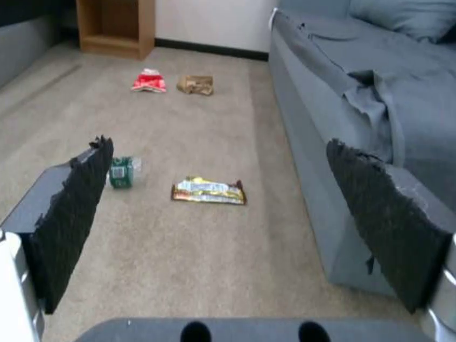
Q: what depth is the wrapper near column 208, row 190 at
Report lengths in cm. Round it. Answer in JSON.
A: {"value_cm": 76}
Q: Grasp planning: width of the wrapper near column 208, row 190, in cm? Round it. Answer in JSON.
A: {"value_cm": 6}
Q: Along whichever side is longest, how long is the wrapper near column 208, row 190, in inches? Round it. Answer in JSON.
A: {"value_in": 8}
